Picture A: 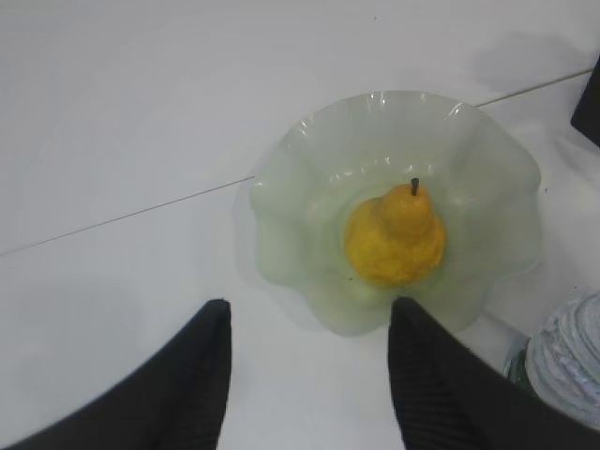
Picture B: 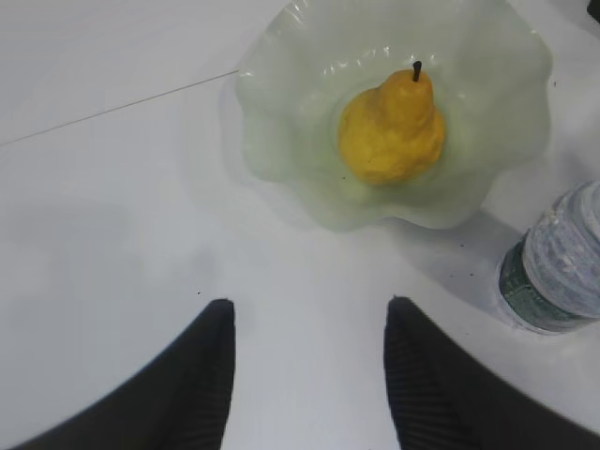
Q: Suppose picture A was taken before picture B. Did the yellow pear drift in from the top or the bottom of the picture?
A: the bottom
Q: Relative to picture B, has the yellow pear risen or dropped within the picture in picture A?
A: dropped
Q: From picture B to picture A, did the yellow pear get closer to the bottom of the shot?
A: yes
